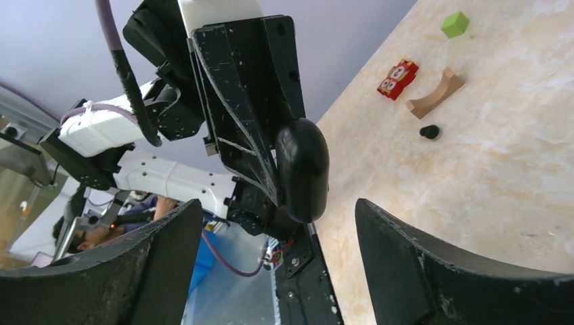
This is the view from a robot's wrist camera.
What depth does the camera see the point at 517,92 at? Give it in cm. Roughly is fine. 34 centimeters
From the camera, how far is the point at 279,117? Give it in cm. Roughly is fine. 21 centimeters
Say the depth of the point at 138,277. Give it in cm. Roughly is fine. 8 centimeters
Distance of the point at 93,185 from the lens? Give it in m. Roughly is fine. 0.48 meters
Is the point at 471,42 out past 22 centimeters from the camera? yes
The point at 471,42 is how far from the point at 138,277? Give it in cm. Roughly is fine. 52 centimeters
